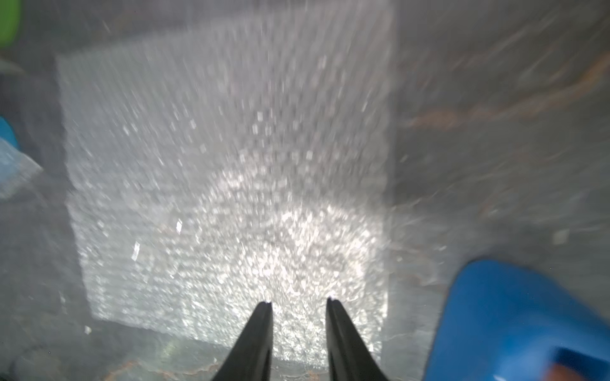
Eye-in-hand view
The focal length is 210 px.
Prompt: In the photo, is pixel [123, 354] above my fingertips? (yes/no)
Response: No.

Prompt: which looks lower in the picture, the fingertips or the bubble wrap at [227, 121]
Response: The fingertips.

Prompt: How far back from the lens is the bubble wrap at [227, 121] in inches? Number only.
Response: 6.8

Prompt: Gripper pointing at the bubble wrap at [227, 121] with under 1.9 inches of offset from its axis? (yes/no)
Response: No.

